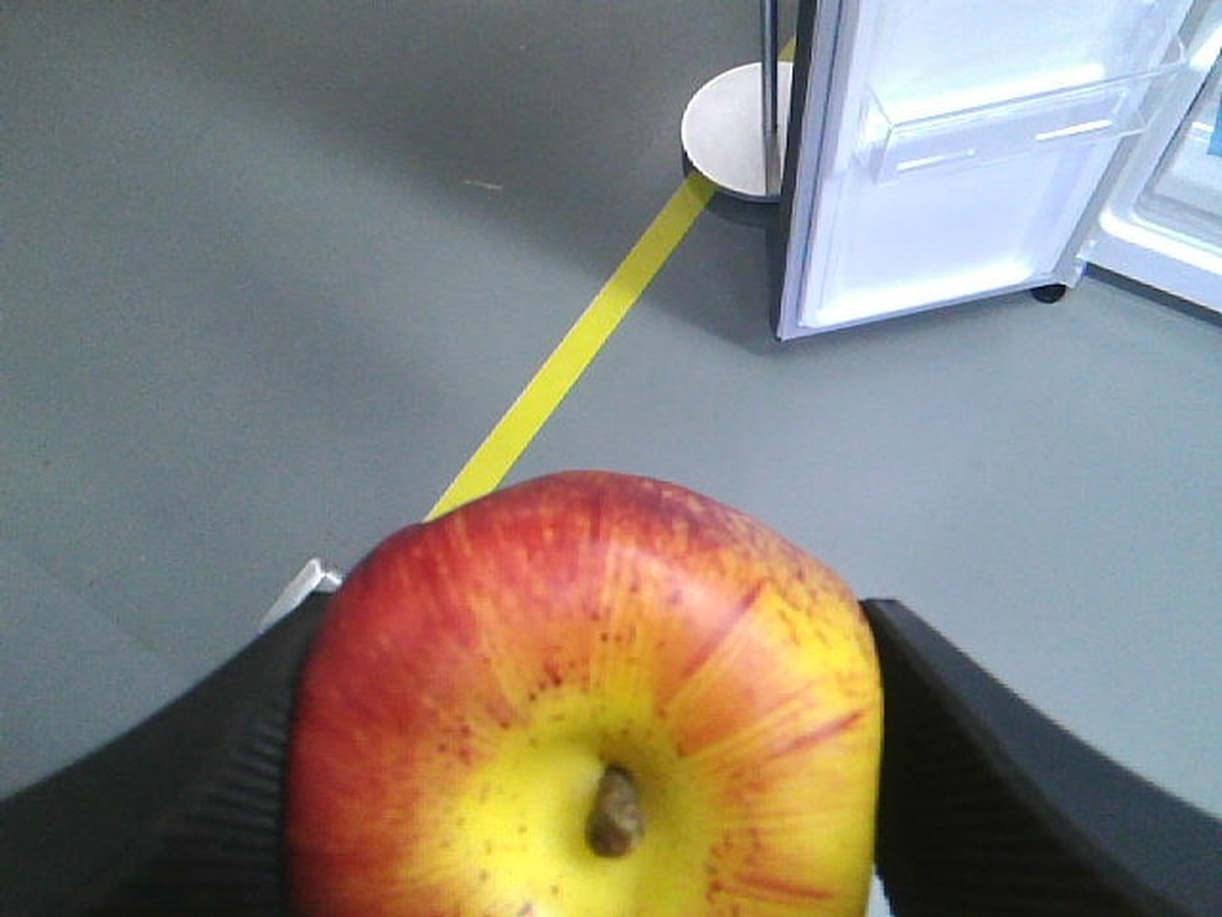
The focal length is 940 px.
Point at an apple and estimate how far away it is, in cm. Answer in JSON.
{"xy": [587, 698], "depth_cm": 9.6}
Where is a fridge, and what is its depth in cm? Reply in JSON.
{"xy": [982, 151], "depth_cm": 89.1}
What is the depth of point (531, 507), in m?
0.104
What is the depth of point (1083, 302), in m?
1.278
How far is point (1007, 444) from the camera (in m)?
1.191
